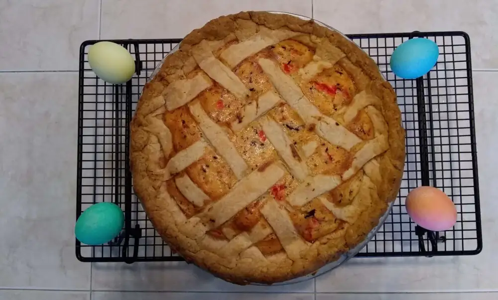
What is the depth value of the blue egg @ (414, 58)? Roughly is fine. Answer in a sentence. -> The distance between the lens and the blue egg @ (414, 58) is 24 inches.
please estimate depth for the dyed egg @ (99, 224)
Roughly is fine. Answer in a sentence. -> The camera sees the dyed egg @ (99, 224) at a depth of 23 inches.
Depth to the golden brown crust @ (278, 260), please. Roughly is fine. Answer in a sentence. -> The golden brown crust @ (278, 260) has a depth from the camera of 22 inches.
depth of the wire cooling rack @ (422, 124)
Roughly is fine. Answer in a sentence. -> Relative to the camera, the wire cooling rack @ (422, 124) sits at a depth of 27 inches.
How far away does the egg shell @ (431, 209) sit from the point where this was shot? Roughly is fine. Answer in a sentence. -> The egg shell @ (431, 209) lies at roughly 23 inches from the camera.
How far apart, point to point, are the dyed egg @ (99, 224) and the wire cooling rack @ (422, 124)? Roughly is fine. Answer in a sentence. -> Measured in 3D, the distance from the dyed egg @ (99, 224) to the wire cooling rack @ (422, 124) is 16 inches.
